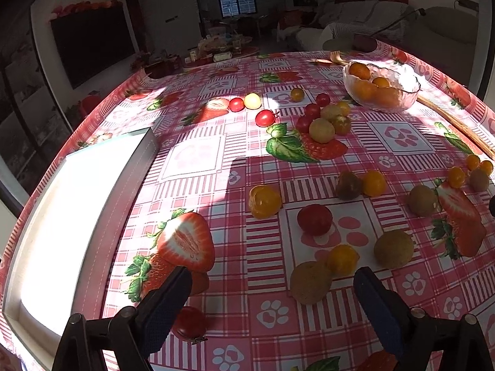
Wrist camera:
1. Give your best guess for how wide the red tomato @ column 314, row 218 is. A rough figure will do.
1 inch
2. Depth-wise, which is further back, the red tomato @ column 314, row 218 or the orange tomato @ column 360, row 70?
The orange tomato
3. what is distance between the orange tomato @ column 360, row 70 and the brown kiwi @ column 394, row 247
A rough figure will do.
11 inches
